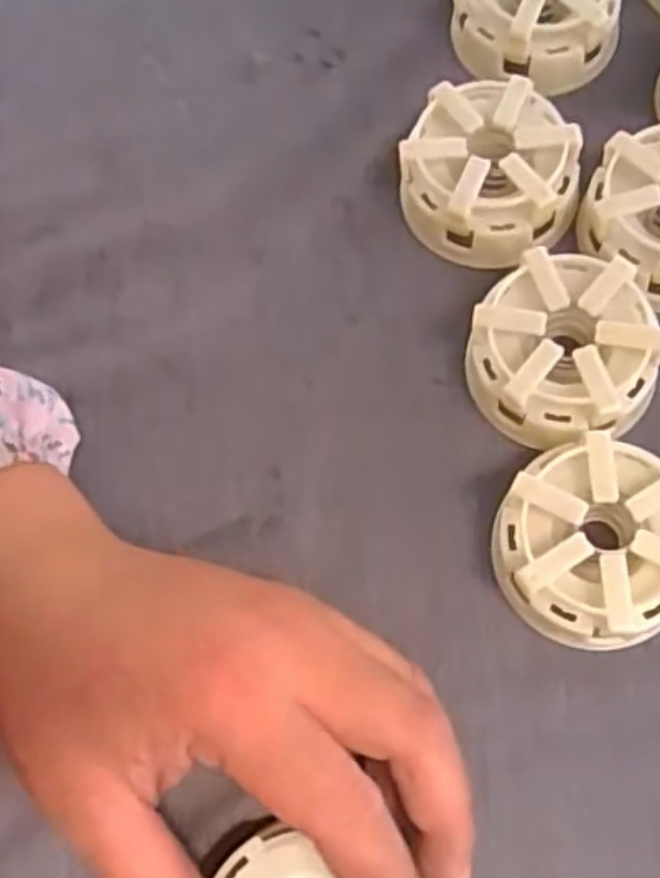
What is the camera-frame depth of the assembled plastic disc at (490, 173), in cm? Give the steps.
Edges: (490, 81), (490, 271)
Real span across the line of sight: about 7.1 cm
Span in the image = 271 - 81 = 190 px
Focal length: about 930 px
Distance = focal length * real span / span in the image = 930 * 7.1 / 190 = 34.8 cm
